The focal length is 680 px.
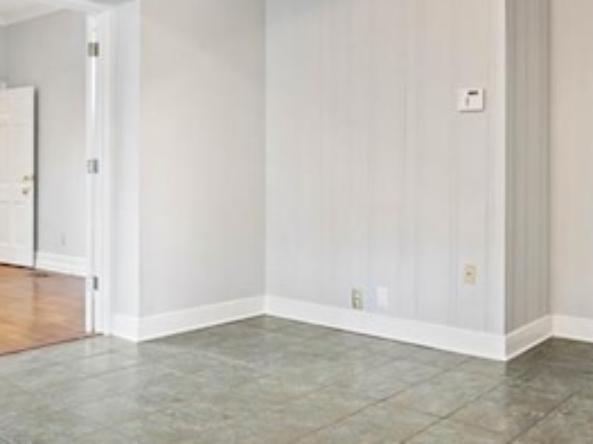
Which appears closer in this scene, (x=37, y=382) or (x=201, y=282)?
(x=37, y=382)

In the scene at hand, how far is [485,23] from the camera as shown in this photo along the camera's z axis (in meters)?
3.98

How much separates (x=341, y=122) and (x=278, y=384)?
194 centimetres

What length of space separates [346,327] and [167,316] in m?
1.23

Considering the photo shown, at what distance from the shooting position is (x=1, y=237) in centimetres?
848

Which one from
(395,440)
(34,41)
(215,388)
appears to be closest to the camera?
(395,440)

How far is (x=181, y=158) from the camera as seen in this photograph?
15.9 ft

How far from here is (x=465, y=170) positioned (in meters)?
4.16

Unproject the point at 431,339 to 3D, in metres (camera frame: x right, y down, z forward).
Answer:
(0.87, 0.73, 4.40)

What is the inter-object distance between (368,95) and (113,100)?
1754 mm

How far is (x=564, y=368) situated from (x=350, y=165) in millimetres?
1897

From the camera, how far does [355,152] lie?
15.6 ft

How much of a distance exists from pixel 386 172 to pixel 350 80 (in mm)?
722

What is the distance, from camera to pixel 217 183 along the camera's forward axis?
5071mm

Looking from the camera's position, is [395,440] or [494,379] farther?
[494,379]

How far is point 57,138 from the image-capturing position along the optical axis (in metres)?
7.75

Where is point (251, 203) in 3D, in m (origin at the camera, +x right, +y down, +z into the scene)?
(-0.34, -0.15, 5.31)

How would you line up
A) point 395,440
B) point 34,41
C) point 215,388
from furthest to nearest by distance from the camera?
point 34,41 > point 215,388 > point 395,440

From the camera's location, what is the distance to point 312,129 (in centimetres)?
502

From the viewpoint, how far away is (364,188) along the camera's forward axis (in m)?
4.72

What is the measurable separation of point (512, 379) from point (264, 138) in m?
2.62

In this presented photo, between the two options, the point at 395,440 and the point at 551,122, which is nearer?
the point at 395,440

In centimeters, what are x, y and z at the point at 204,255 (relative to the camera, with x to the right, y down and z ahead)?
(-65, 23, 502)
